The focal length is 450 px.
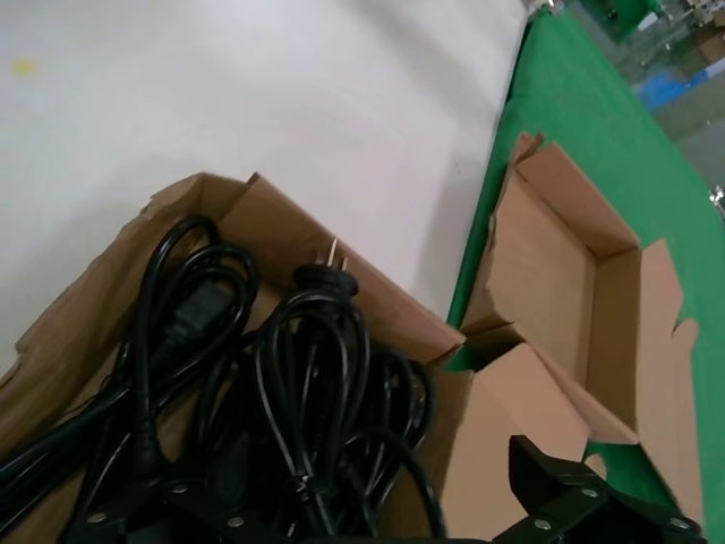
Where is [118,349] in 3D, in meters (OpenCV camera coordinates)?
(-0.122, 0.038, 0.219)

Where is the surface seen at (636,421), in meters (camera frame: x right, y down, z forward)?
(0.245, 0.133, 0.396)

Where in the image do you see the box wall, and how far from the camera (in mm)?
[374,299], 285 mm

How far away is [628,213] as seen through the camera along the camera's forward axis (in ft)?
2.191

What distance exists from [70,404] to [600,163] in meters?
0.717

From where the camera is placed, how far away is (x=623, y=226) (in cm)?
51.3

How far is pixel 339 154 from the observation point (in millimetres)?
372

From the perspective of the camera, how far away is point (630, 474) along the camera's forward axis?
0.452 meters

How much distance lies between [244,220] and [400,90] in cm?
28.0

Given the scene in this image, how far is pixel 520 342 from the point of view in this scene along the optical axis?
0.338 metres

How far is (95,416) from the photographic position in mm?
185

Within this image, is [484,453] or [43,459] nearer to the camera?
[43,459]

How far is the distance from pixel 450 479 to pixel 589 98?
2.312 ft

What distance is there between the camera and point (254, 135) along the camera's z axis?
12.72 inches

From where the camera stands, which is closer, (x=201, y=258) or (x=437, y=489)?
(x=201, y=258)

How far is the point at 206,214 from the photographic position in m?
0.247

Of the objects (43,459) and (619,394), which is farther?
(619,394)

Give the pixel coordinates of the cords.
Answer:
(306,373)

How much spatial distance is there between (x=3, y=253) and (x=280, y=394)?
149 mm
